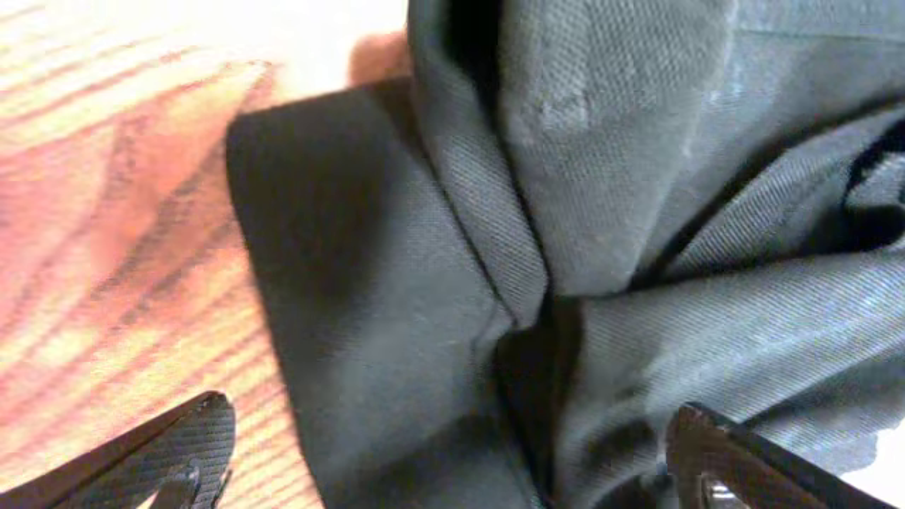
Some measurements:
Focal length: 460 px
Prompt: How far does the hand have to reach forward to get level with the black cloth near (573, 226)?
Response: around 24 millimeters

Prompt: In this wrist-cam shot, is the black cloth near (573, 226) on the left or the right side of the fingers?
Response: right

